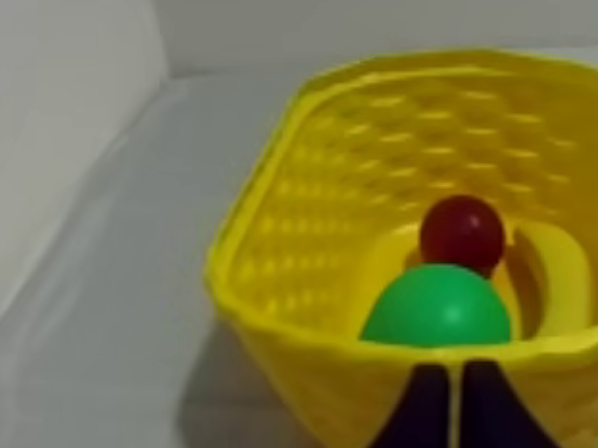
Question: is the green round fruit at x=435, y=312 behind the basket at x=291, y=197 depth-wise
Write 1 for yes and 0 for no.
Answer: 0

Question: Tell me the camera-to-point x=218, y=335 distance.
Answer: Maybe 431 millimeters.

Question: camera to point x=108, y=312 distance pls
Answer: I'd say 475 millimeters.

